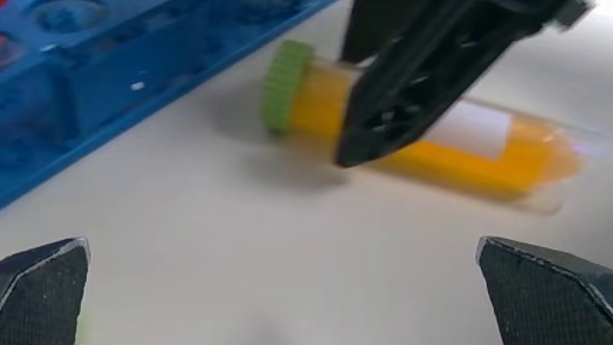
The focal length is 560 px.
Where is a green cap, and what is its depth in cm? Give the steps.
Pixel: (294, 54)
Edge pixels: (268, 129), (297, 41)
Size in pixels = sqrt((297 - 268)^2 + (129 - 41)^2) = 93 px
Real size: about 3.5 cm
Depth = focal length * real size / size in pixels = 560 * 3.5 / 93 = 21.1 cm
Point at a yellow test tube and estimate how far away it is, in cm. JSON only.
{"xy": [493, 151], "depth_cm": 19.2}
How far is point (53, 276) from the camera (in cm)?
8.6
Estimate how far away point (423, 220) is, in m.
0.194
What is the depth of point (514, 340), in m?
0.090
